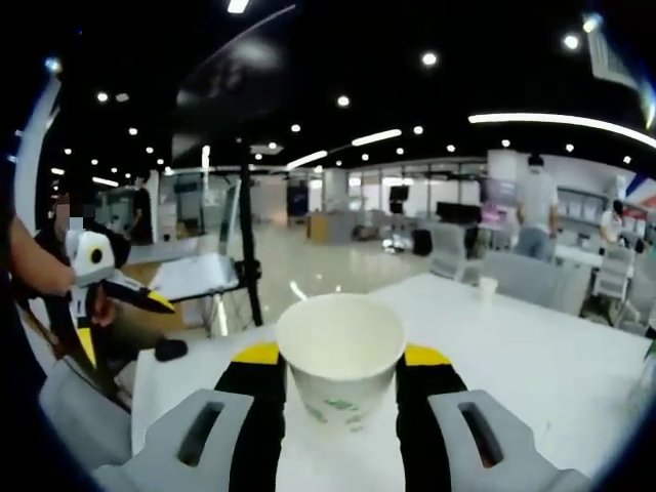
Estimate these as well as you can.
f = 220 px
Estimate depth: the spot at pixel (350,172).
A. 38.7 feet B. 18.7 feet C. 4.4 feet D. 9.1 feet

B. 18.7 feet

Estimate the camera's range to the dark tripod pole at pixel (249,256).
A. 0.5 feet B. 1.1 feet C. 2.1 feet

C. 2.1 feet

Taking depth into account, what's the distance between the spot at pixel (338,178) and the dark tripod pole at pixel (249,256)?
A. 32.4 feet B. 9.9 feet C. 5.5 feet D. 17.9 feet

D. 17.9 feet

the camera and the spot at pixel (338,178) less than 9 feet apart?
A. No B. Yes

A. No

